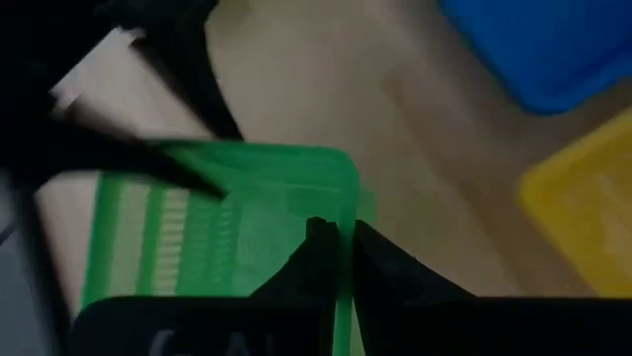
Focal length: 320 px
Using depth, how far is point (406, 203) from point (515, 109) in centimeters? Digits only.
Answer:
7
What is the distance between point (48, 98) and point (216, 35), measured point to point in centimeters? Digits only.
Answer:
18
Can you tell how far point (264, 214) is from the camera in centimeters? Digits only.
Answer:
15
